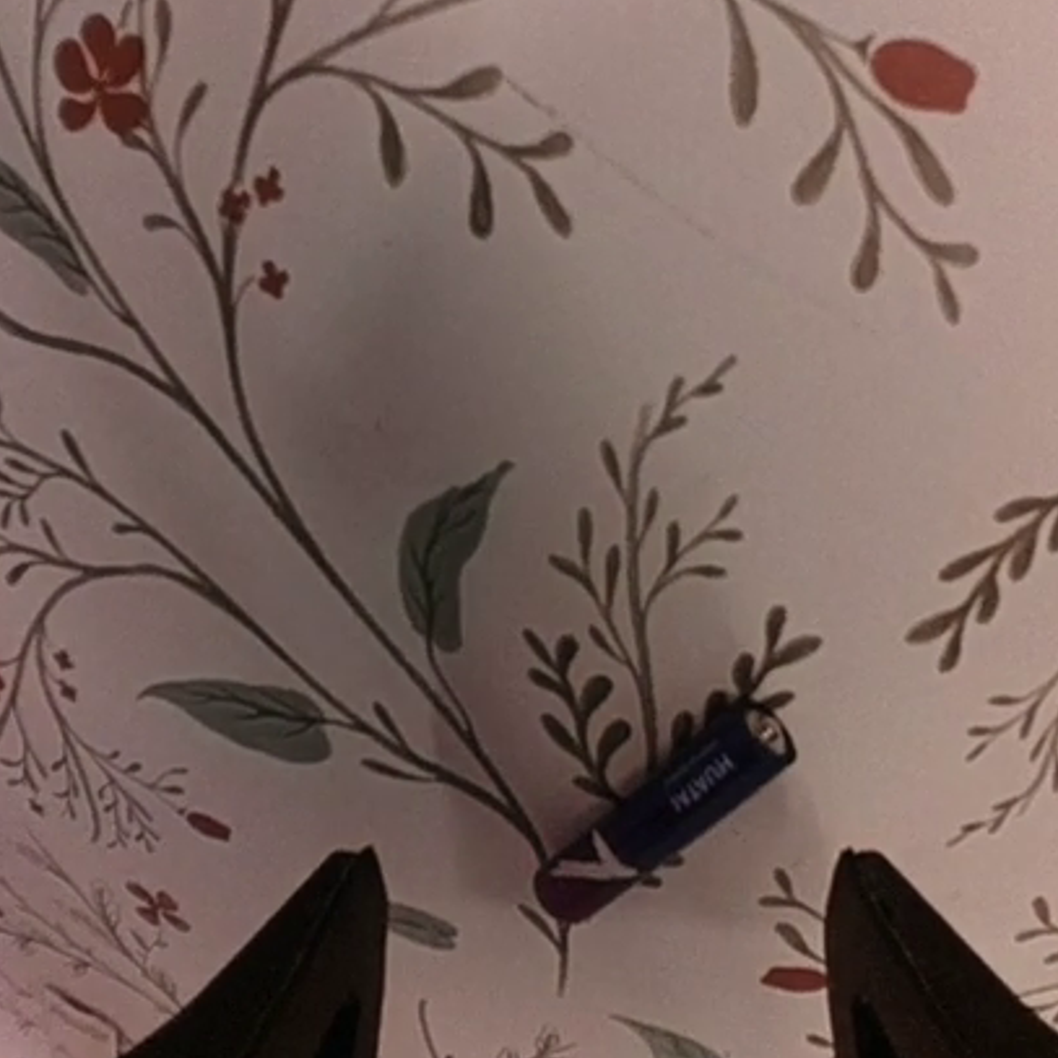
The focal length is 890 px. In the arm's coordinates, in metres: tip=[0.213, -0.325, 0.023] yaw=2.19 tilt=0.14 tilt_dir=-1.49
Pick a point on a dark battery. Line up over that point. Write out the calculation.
Dark battery: pixel (742, 749)
Spot straight below the gripper: (623, 800)
Gap right in the image ≈ 0.014 m
Gap up in the image ≈ 0.010 m
Image right, in the arm's axes = (cos(yaw), sin(yaw)) = (cos(2.19), sin(2.19)) = (-0.580, 0.814)
Image up, in the arm's axes = (-sin(yaw), cos(yaw)) = (-0.814, -0.580)
Move = gap right × image right + gap up × image up = 0.014 × (-0.580, 0.814) + 0.010 × (-0.814, -0.580) = (-0.016, 0.006) m
New position = tip + move = (0.213, -0.325) + (-0.016, 0.006) = (0.197, -0.319) m
Length of the move = √((-0.016)² + 0.006²) = 0.017 m
Lined up before moving (within 0.02 m)? 0.017 < 0.02, so yes
